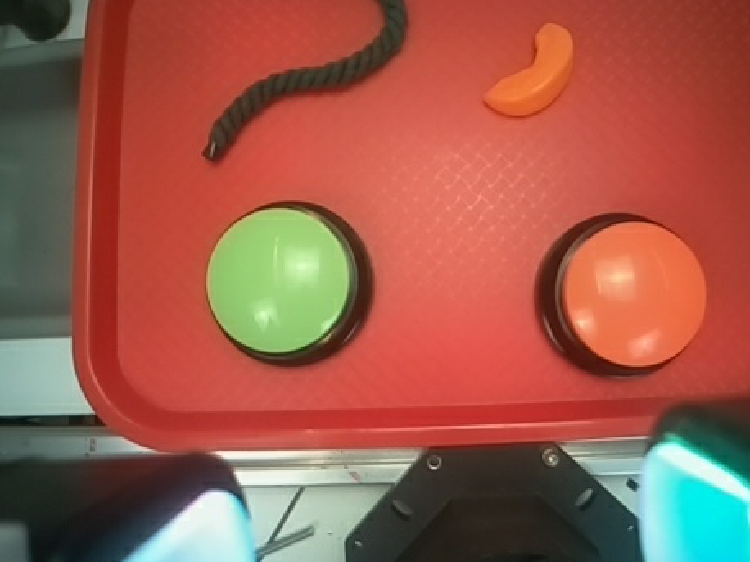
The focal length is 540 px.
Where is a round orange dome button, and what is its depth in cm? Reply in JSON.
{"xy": [629, 292], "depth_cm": 27.1}
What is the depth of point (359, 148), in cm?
31.4
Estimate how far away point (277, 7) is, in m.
0.32
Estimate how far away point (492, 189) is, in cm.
31.2
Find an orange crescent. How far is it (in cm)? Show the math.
Pixel: (534, 74)
Edge pixels: (505, 115), (570, 37)
Span in the image = sqrt((570 - 505)**2 + (115 - 37)**2) = 102 px
Actual span ~ 6.0 cm
Distance from the camera = focal length * actual span / span in the image = 540 * 6.0 / 102 = 31.8 cm
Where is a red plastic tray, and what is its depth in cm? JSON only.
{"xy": [444, 394], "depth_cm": 30.5}
